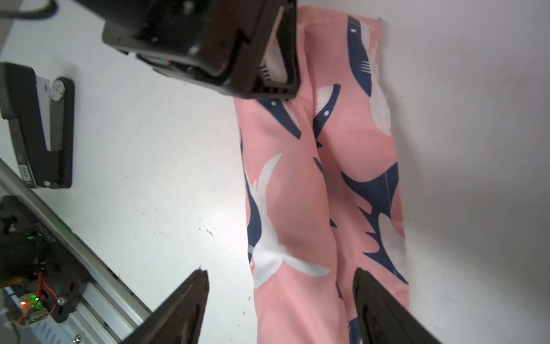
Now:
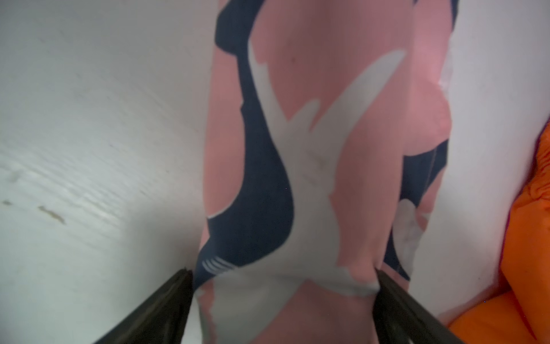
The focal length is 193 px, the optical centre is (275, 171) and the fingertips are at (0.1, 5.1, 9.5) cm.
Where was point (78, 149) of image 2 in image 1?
[214, 207]
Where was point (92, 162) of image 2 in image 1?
[218, 211]
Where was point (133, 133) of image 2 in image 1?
[228, 197]
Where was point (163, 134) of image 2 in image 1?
[238, 196]
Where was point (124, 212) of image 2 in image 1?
[228, 230]
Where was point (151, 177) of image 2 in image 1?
[236, 215]
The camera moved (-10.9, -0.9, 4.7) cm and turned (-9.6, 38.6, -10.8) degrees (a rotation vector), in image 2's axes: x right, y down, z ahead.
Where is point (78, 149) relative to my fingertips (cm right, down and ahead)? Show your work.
Same point in image 1: (214, 207)
Lens distortion: small
With the camera's turn undone = (214, 207) rotated by (9.6, -38.6, 10.8) degrees = (-17, 148)
Shift in x = -17 - 78 = -95 px
Pixels from centre = -17 - 275 = -292 px
Depth = (focal length · move right - pixels from centre · move ahead) / shift = (193 · (-10.9) - (-292) · 4.7) / (-95) = (-2103.7 - (-1372.4)) / (-95) = -731.3 / (-95) = 7.7 cm
Right of the camera = (x - centre x) · depth / focal length = (78 - 275) · 7.7 / 193 = -7.9 cm
Down from the camera = (y - centre y) · depth / focal length = (149 - 171) · 7.7 / 193 = -0.9 cm
Offset = (right, down, depth) - fingertips = (-7.9, -0.9, 7.7) - (0.1, 5.1, 9.5) = (-8.0, -6.0, -1.8) cm
If I closed now, would that point be between the fingertips? no
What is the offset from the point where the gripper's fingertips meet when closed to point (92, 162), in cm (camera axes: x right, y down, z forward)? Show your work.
Same point in image 1: (218, 211)
Lens distortion: small
With the camera's turn undone = (218, 211) rotated by (9.6, -38.6, 10.8) degrees = (-6, 155)
Shift in x = -6 - 92 = -98 px
Pixels from centre = -6 - 275 = -281 px
Depth = (focal length · move right - pixels from centre · move ahead) / shift = (193 · (-10.9) - (-281) · 4.7) / (-98) = (-2103.7 - (-1320.7)) / (-98) = -783 / (-98) = 8.0 cm
Right of the camera = (x - centre x) · depth / focal length = (92 - 275) · 8.0 / 193 = -7.6 cm
Down from the camera = (y - centre y) · depth / focal length = (162 - 171) · 8.0 / 193 = -0.4 cm
Offset = (right, down, depth) - fingertips = (-7.6, -0.4, 8.0) - (0.1, 5.1, 9.5) = (-7.7, -5.5, -1.5) cm
If I closed now, would that point be between the fingertips? no
